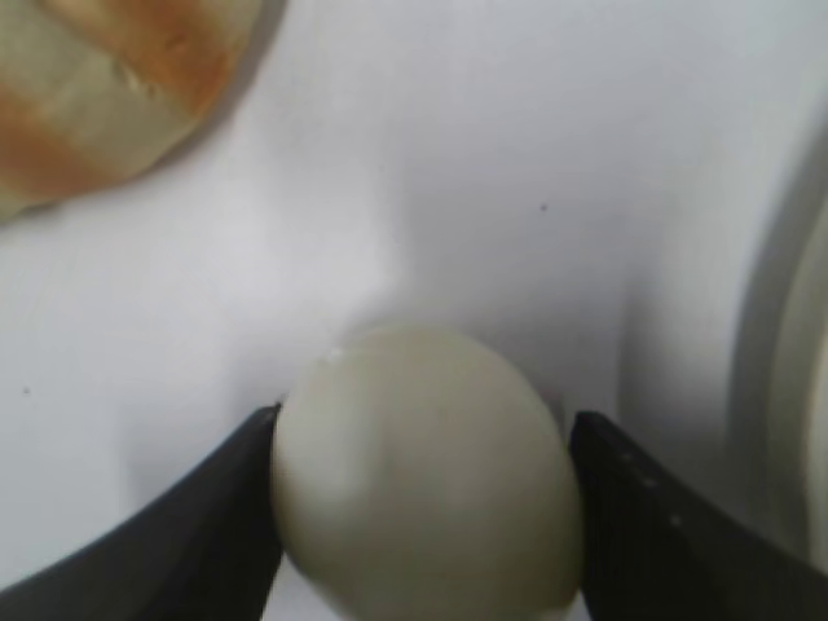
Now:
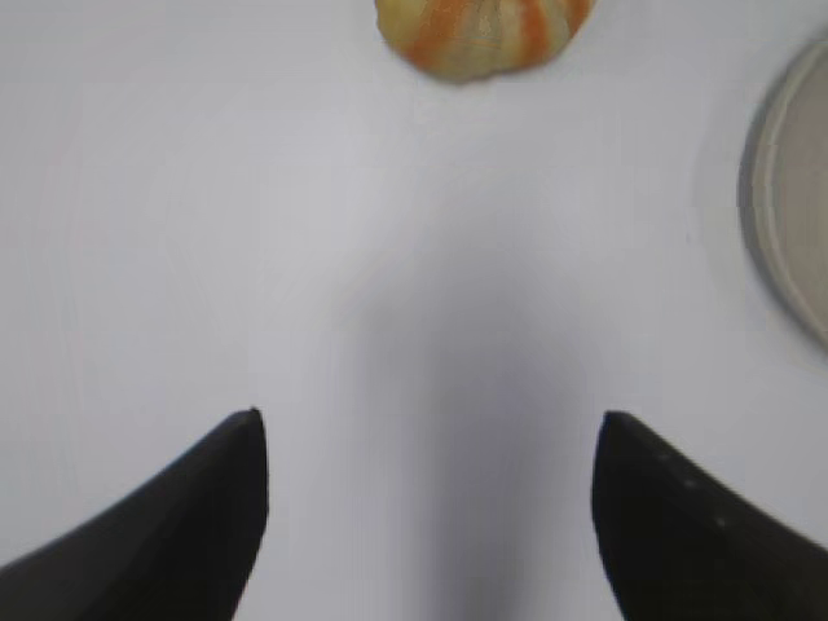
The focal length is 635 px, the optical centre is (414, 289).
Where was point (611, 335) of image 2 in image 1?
out of view
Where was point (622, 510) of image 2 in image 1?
on the gripper
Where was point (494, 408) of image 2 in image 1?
out of view
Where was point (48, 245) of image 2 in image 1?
out of view
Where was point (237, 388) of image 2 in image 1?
out of view
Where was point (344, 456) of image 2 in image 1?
out of view
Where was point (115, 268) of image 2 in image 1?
out of view
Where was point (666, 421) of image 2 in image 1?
out of view
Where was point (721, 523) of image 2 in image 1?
on the gripper
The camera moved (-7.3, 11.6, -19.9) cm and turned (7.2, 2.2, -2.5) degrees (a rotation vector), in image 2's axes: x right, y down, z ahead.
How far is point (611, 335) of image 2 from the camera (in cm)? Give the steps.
In image 1: out of view, so can't triangulate
Estimated depth ≈ 36.1 cm
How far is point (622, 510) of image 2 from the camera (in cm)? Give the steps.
In image 1: it moves with the camera, so can't triangulate
Estimated depth ≈ 10.4 cm
